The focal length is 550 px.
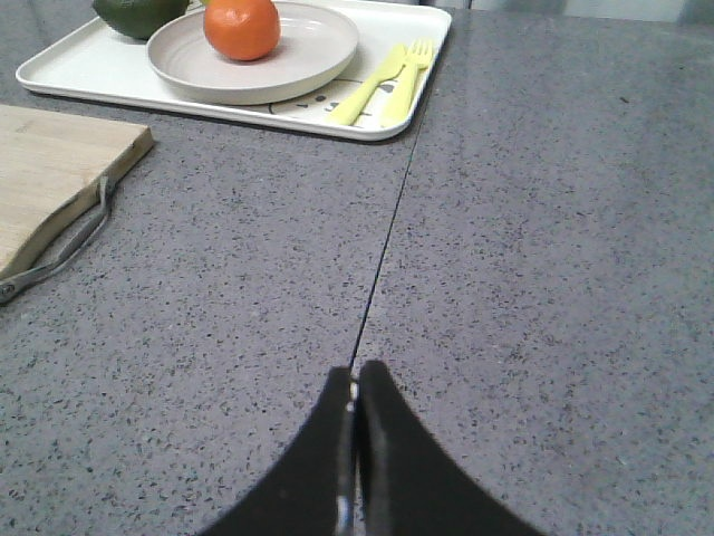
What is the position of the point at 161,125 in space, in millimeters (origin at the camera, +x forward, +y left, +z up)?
(468, 163, 109)

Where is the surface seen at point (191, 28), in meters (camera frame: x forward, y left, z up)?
(0.565, 0.165, 0.231)

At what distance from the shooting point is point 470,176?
41.1 centimetres

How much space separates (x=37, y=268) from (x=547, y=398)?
299mm

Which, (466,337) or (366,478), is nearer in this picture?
(366,478)

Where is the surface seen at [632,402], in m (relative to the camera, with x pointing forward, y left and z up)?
(0.274, -0.137, -0.073)

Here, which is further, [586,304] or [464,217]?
[464,217]

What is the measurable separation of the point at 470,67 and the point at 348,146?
7.15 inches

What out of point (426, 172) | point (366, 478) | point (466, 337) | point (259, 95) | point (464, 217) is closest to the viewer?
point (366, 478)

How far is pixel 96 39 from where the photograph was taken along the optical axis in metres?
0.590

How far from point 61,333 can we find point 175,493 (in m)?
0.123

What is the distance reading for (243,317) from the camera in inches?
12.40

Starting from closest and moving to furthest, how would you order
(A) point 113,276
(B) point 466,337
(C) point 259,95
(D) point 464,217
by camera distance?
(B) point 466,337 < (A) point 113,276 < (D) point 464,217 < (C) point 259,95

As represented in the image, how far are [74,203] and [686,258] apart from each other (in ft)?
1.310

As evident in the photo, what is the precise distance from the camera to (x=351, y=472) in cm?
7.7

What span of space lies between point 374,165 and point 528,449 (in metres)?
0.238

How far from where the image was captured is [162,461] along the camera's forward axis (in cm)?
25.5

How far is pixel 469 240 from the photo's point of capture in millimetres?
360

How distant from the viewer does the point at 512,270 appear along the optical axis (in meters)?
0.340

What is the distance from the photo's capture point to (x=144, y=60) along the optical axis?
551mm

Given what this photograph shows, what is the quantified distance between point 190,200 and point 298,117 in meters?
0.129

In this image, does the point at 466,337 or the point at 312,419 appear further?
the point at 466,337

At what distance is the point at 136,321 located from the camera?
31.5 centimetres
